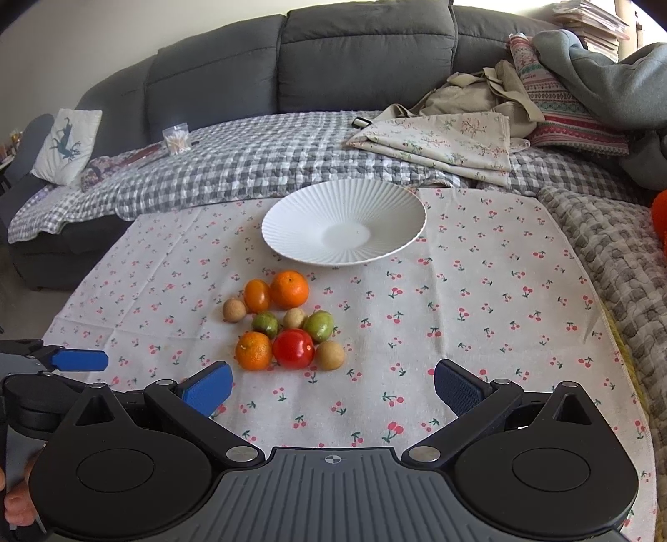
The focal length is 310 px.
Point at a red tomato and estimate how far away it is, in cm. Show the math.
Position in the image: (294, 348)
Endpoints: (272, 349), (316, 349)
Size in the image = 316 - 272 = 44 px
True size: about 4.0 cm
Distance from the camera = focal length * true size / size in the image = 310 * 4.0 / 44 = 28.2 cm
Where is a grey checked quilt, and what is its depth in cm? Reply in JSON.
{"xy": [249, 158], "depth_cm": 56.2}
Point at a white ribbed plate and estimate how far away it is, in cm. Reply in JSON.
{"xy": [291, 208], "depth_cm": 44.5}
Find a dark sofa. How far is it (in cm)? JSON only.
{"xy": [333, 54], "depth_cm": 78.1}
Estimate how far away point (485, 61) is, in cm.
69.9
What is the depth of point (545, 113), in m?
0.469
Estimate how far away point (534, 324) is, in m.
0.275
